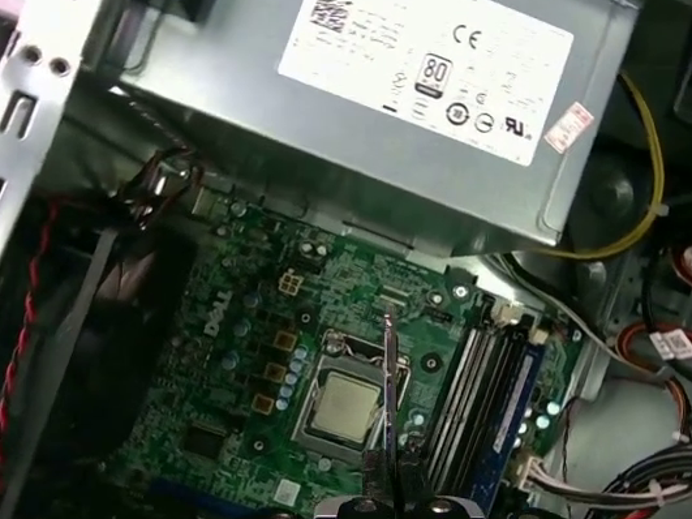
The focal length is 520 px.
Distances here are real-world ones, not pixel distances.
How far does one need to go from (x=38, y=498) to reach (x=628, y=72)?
265 millimetres

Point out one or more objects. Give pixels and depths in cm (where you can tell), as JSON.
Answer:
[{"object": "ram", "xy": [389, 386]}, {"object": "grey power-supply box", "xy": [441, 80], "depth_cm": 15.0}, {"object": "CPU socket", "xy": [343, 408], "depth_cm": 28.2}]

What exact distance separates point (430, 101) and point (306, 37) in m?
0.040

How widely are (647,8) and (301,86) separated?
4.37 inches

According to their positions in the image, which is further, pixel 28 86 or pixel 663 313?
pixel 663 313

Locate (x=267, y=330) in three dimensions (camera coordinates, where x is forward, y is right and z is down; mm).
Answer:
(288, -43, 39)

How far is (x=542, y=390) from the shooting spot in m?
0.286

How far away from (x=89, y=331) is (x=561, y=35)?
6.65 inches

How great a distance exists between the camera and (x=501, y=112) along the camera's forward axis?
5.92 inches

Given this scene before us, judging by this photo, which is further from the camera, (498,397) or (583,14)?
(498,397)

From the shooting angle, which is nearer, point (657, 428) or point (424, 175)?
point (424, 175)

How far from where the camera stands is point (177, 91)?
14.7 cm

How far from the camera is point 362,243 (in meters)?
0.293

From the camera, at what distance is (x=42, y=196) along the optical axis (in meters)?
0.147

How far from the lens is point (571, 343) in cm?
29.4

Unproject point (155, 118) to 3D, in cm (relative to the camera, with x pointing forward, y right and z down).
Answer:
(17.8, -6.5, -4.8)

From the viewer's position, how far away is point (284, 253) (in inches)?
11.39

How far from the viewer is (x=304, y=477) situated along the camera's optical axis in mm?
286
